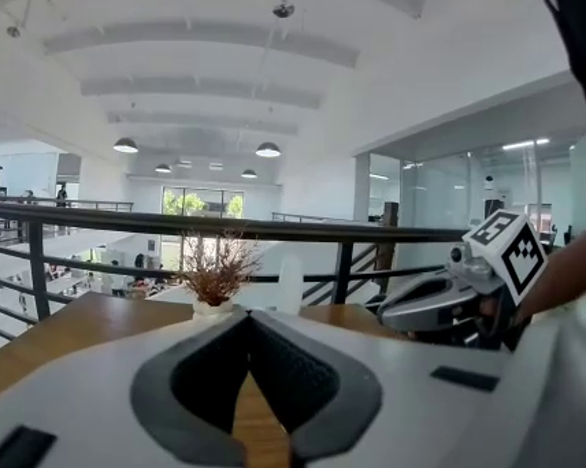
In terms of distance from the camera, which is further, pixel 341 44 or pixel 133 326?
pixel 341 44

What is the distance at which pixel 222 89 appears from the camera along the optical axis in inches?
138.89

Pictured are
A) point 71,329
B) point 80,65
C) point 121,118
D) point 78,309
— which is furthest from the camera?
point 121,118

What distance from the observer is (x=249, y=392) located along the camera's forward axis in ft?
1.122

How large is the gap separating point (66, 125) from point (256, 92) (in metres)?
4.241

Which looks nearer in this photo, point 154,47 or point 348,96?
point 154,47

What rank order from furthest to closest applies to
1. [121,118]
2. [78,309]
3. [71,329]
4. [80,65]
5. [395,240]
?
[121,118], [80,65], [395,240], [78,309], [71,329]

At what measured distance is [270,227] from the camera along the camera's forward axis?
804 mm

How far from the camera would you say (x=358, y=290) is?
2.832 meters

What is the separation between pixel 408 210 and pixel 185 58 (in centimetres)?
537.8

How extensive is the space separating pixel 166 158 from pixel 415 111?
5498mm

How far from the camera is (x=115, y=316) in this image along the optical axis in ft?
1.426

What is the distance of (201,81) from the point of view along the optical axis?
10.880ft

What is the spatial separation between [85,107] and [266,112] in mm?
4416

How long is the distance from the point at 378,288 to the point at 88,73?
6500mm

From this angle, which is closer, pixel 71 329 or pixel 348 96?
pixel 71 329

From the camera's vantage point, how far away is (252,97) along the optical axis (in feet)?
12.230

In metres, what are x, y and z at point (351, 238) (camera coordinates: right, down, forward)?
(0.261, 0.023, 0.945)

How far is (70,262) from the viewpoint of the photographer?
1.826 ft

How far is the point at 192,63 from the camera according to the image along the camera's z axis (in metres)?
2.727

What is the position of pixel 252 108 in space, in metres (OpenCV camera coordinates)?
(-0.842, -2.929, 4.233)

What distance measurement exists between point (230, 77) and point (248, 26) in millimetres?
1334

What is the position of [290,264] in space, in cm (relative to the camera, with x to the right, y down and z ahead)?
(-0.5, 8.9, 60.5)
